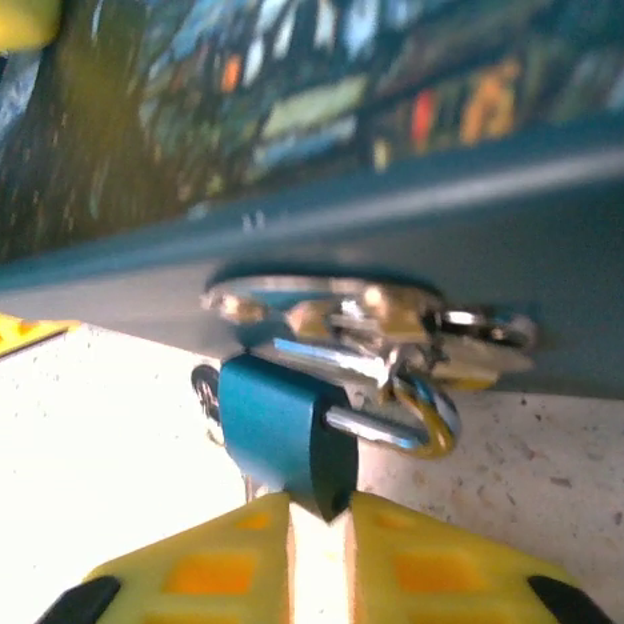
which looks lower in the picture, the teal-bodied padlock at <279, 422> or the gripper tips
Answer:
the gripper tips
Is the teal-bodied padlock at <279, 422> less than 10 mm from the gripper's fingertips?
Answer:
no
